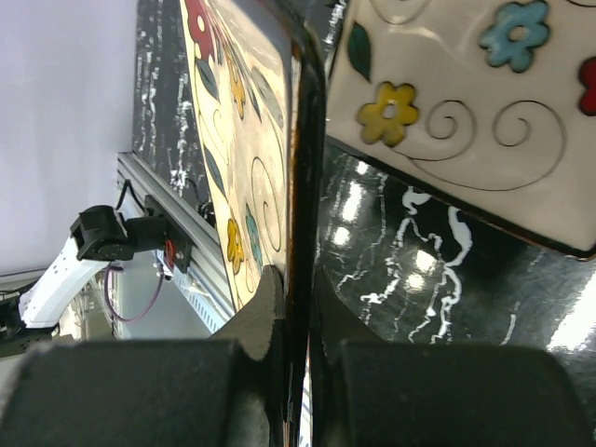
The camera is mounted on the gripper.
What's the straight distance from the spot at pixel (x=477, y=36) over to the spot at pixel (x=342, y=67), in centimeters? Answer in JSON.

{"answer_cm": 9.9}

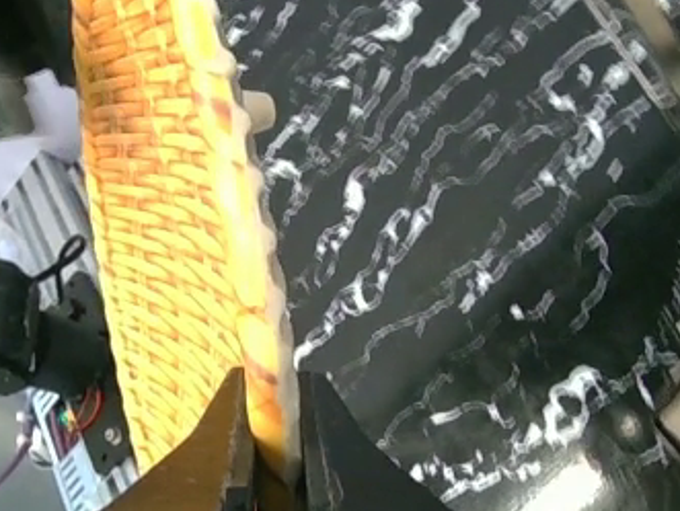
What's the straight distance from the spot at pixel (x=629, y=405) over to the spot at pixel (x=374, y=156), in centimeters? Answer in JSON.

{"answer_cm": 24.9}

